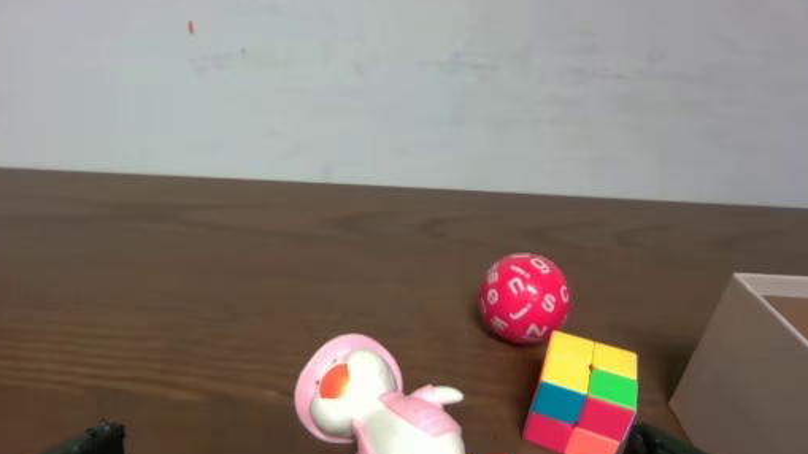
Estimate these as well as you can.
Looking at a transparency of this image from the side where it reads correctly, is the colour cube seen at 580,418 to the right or left?
right

Suppose the colour cube seen at 580,418 gets flicked horizontally so it crosses the whole picture before leaving. Does it go left or right?
left

